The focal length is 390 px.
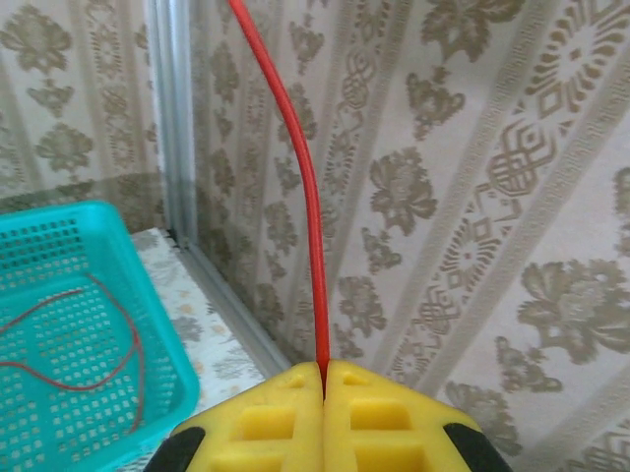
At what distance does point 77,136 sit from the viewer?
51.7 centimetres

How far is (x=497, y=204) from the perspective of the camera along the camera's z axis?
24.4cm

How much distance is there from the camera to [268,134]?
0.42 metres

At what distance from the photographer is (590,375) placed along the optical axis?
230mm

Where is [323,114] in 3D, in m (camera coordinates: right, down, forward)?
(0.005, -0.109, 0.345)

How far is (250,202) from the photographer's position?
499 millimetres

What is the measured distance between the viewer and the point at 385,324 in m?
0.36

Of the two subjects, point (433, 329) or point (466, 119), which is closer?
point (466, 119)

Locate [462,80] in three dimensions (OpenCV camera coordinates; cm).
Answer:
(9.0, -9.7, 23.8)

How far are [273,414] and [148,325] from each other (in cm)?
39.0

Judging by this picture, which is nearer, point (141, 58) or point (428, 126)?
point (428, 126)

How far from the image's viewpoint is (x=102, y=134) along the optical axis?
0.54m

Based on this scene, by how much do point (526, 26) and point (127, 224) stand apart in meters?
0.62

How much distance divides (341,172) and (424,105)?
0.10 meters

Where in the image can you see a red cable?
(310, 179)

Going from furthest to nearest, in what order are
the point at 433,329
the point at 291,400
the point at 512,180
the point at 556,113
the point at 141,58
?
the point at 141,58 > the point at 433,329 > the point at 512,180 > the point at 556,113 > the point at 291,400

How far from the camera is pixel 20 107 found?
45.9cm

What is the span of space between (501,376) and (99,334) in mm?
455
